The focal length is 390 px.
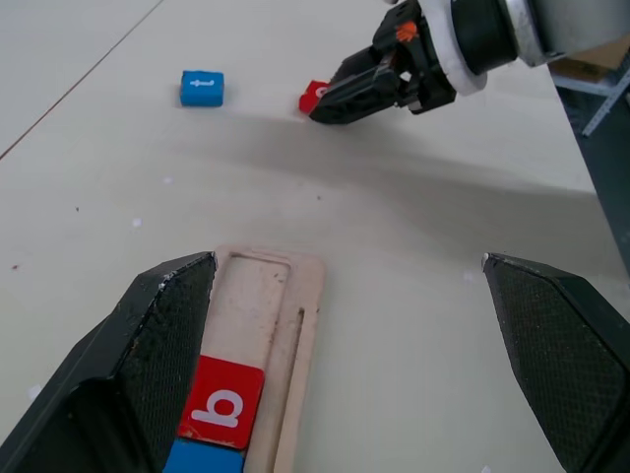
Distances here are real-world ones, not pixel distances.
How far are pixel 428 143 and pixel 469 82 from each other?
7.0 centimetres

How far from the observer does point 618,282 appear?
0.225 m

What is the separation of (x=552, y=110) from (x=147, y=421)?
38.0 cm

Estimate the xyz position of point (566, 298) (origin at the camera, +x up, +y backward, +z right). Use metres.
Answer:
(-0.011, -0.071, 0.047)

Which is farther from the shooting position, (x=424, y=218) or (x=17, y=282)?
(x=424, y=218)

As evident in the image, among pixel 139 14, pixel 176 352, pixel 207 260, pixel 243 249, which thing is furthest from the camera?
pixel 139 14

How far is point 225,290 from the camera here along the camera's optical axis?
18.8cm

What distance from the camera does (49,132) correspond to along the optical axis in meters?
0.245

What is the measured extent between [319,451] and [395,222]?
130 millimetres

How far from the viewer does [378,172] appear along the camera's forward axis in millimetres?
255

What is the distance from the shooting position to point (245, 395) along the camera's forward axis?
6.22 inches

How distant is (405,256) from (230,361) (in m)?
0.108

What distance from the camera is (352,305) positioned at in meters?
0.195

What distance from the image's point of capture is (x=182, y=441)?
146mm

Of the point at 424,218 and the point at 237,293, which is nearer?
the point at 237,293

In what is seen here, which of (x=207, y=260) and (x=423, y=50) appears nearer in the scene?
(x=207, y=260)

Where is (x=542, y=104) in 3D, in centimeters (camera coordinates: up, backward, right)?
(11.6, -33.3, 19.9)

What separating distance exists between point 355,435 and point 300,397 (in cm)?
2.8

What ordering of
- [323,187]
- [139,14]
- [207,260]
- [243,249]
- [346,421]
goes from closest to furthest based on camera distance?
[207,260]
[346,421]
[243,249]
[323,187]
[139,14]

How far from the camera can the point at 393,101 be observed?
0.777 ft

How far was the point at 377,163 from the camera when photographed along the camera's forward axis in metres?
0.261

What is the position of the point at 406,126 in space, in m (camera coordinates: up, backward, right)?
(0.083, -0.288, 0.069)

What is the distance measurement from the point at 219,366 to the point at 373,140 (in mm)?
185
